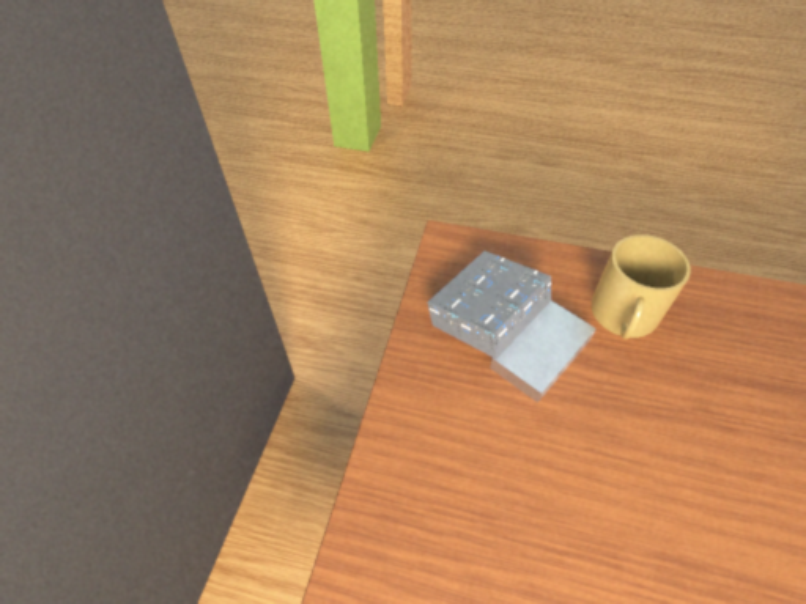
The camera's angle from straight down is 37°.
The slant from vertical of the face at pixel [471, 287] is 75°.
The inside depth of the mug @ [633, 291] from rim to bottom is 10 cm.
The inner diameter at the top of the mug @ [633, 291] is 8 cm.
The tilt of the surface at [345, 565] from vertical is 90°.
